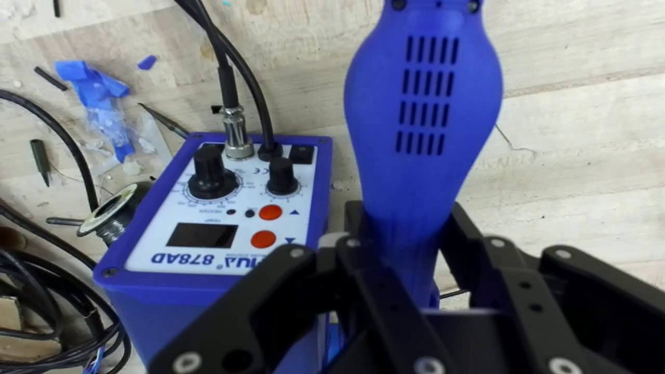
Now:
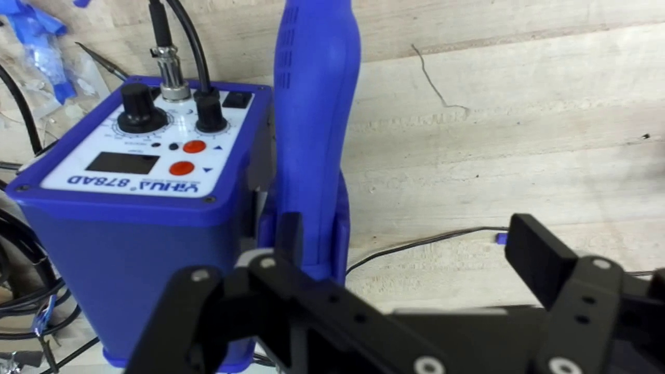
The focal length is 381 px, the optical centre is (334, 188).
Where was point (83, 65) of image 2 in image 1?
[144, 124]
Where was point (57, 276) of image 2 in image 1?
[105, 326]
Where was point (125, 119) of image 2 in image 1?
[196, 185]
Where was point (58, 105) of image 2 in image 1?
[117, 163]
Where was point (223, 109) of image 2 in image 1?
[293, 168]
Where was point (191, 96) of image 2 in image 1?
[255, 154]
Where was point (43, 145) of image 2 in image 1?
[100, 202]
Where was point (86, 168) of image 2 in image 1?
[167, 243]
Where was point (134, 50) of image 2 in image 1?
[195, 108]
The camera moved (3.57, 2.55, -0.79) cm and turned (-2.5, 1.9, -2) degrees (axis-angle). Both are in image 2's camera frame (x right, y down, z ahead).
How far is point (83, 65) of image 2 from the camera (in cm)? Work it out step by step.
Match in image 1: (144, 124)
Lens distortion: small
Corrected for the turn = (144, 124) rotated by (2.5, -1.9, 2) degrees = (129, 98)
Shift in x = 129 - 83 = 46 px
Pixels from centre = 129 - 334 = -205 px
Depth = (focal length * move right - pixels from centre * move ahead) / shift = (381 * 3.57 - (-205) * (-0.79)) / 46 = (1360.17 - 161.95) / 46 = 1198.22 / 46 = 26.0 cm
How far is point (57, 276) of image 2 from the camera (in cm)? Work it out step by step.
Match in image 1: (105, 326)
Lens distortion: small
Corrected for the turn = (105, 326) rotated by (2.5, -1.9, 2) degrees = (86, 302)
Shift in x = 86 - 57 = 29 px
Pixels from centre = 86 - 334 = -248 px
Depth = (focal length * move right - pixels from centre * move ahead) / shift = (381 * 3.57 - (-248) * (-0.79)) / 29 = (1360.17 - 195.92) / 29 = 1164.25 / 29 = 40.1 cm
